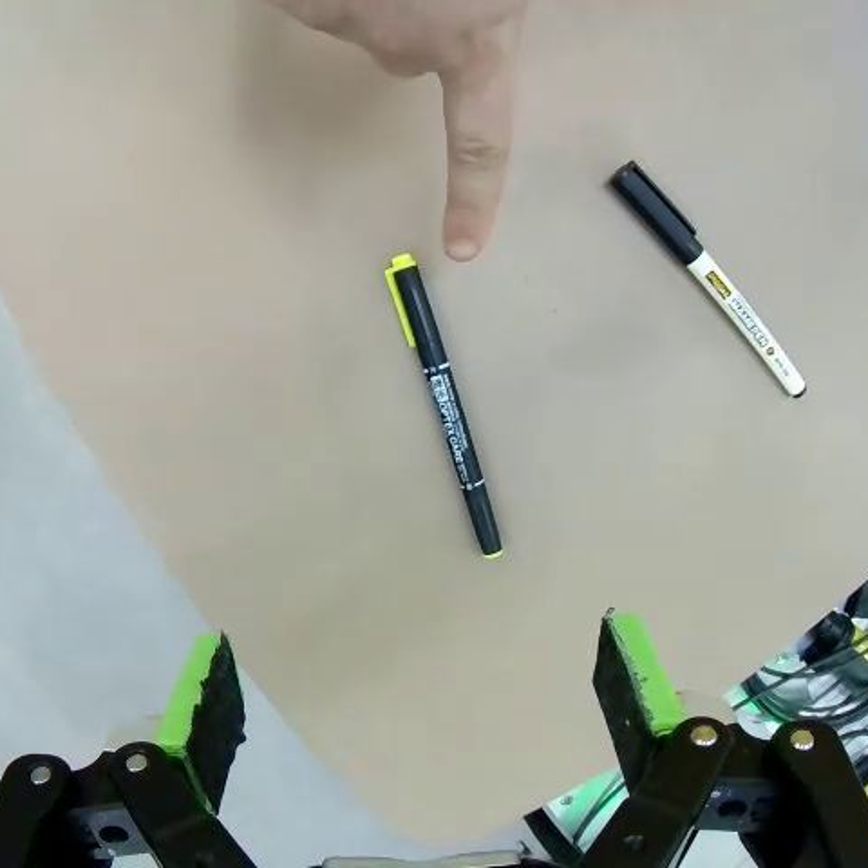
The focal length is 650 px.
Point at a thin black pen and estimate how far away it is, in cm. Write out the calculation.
Position in the image: (445, 402)
Opposite edges: (396, 255), (492, 557)
Size in pixels = √((492 − 396)² + (557 − 255)²) = 317 px
Physical size ≈ 13.4 cm
Distance from the camera = focal length × physical size ÷ size in pixels = 650 × 13.4 ÷ 317 = 27.5 cm
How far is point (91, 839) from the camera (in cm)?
8.7
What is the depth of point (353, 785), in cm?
30.7
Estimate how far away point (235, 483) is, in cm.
27.7
